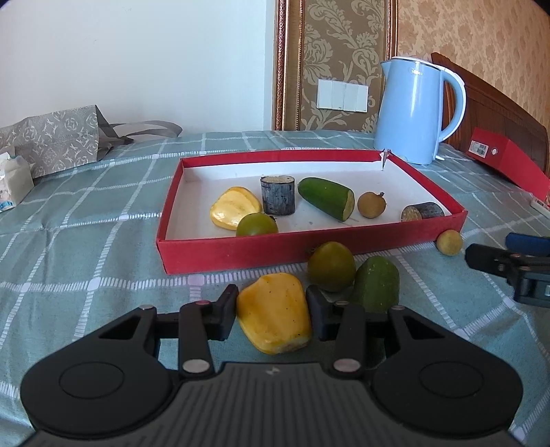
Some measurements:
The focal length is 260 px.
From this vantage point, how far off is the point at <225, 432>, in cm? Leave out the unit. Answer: 3.9
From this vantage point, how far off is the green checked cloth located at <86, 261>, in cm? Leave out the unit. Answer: 19.4
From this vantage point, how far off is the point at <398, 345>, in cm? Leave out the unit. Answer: 6.7
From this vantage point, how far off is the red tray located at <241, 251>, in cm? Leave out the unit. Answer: 18.9
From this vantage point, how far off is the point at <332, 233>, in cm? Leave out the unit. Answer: 19.7
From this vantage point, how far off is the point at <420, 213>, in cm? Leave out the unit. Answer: 22.5
